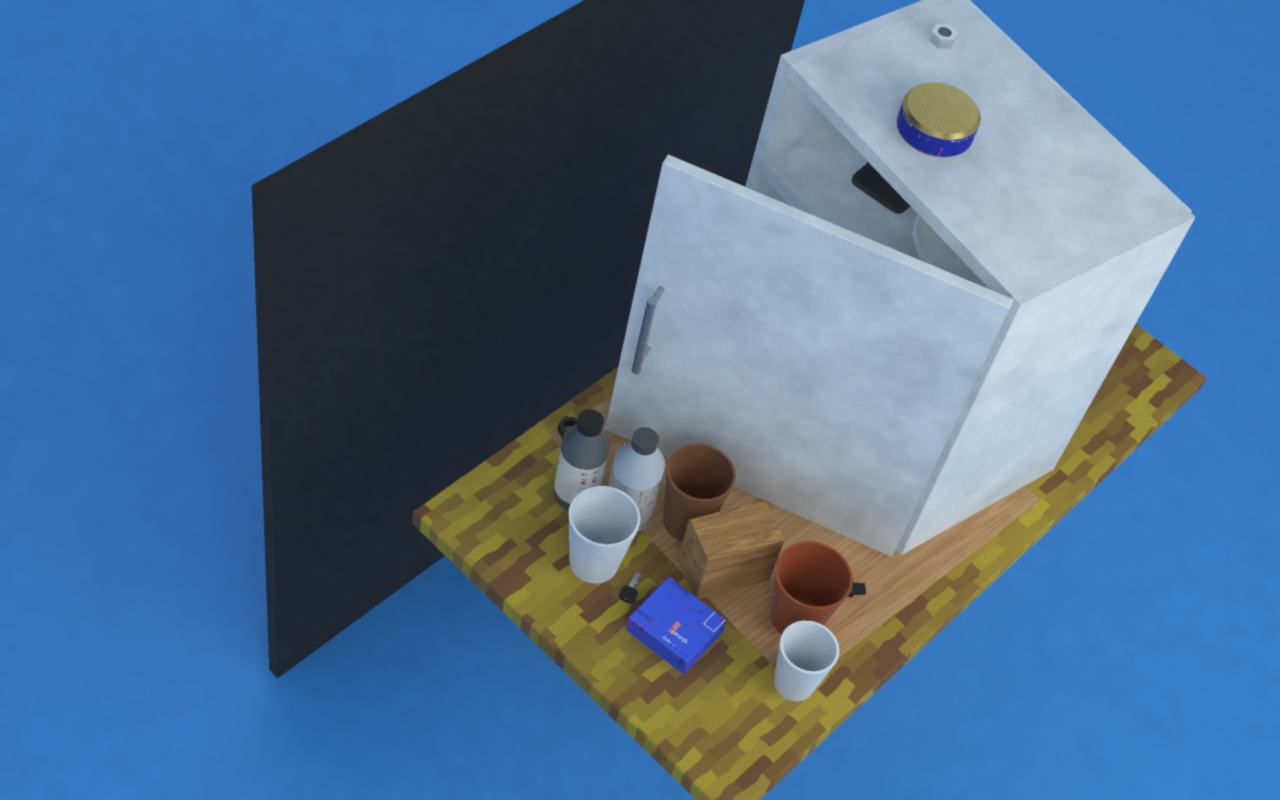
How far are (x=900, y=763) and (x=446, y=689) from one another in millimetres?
724

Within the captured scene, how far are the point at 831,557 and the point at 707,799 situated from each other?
1.016 ft

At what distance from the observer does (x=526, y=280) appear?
2.574 meters

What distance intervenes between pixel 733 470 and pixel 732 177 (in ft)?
2.834

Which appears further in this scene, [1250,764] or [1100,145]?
[1250,764]

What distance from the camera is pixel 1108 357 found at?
2.125 meters

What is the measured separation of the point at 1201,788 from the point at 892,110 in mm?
1485

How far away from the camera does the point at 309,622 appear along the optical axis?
2.786 meters

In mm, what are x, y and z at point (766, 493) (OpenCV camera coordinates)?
(153, 113, 2218)

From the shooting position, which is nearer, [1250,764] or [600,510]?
[600,510]

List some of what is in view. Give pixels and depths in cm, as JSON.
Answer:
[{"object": "cup", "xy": [809, 584], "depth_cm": 213.7}, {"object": "key", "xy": [630, 590], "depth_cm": 212.5}]

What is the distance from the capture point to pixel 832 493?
2.165 m

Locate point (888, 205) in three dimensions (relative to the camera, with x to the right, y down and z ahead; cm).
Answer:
(28.4, -22.3, 210.2)

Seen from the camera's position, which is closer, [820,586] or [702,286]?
[702,286]

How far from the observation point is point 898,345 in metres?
1.939

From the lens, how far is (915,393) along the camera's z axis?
6.501 ft

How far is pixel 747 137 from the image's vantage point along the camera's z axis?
9.229ft

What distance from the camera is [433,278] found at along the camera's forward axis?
2.372 meters
